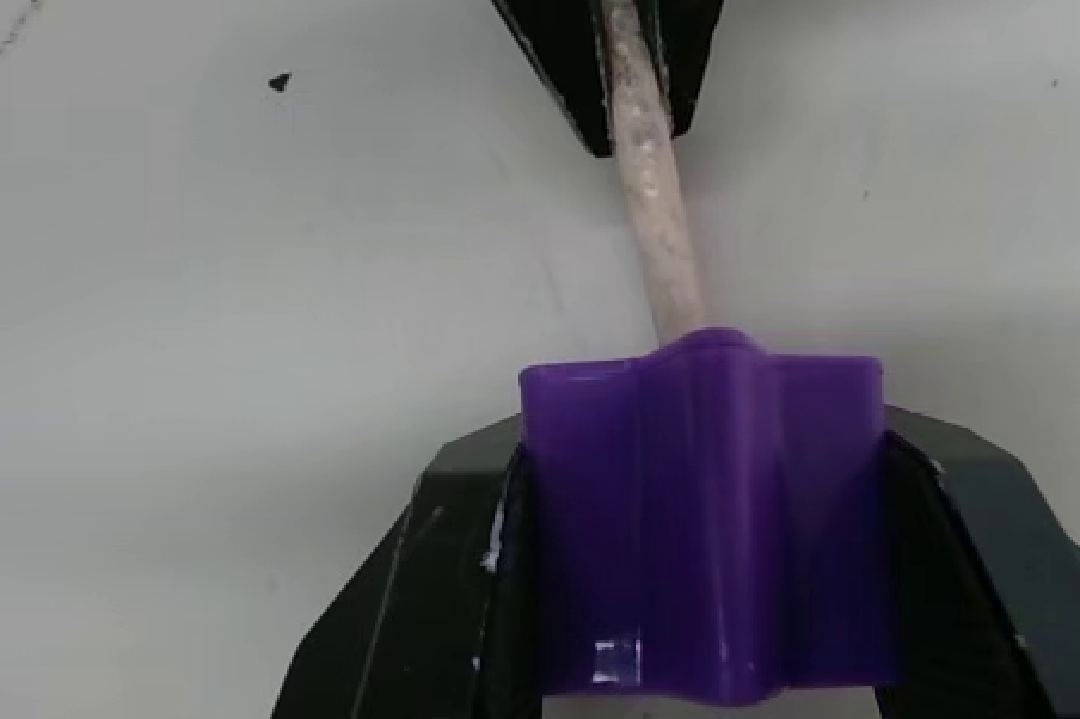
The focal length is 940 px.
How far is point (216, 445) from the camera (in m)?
0.101
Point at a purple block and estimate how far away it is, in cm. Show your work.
Pixel: (706, 521)
Opposite edges: (700, 331), (719, 705)
Apparent span = sqrt((719 - 700)^2 + (705 - 331)^2) = 374 px
Actual span: about 3.0 cm
Depth = focal length * actual span / apparent span = 940 * 3.0 / 374 = 7.5 cm
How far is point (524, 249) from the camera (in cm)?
10.4
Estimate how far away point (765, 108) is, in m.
0.106
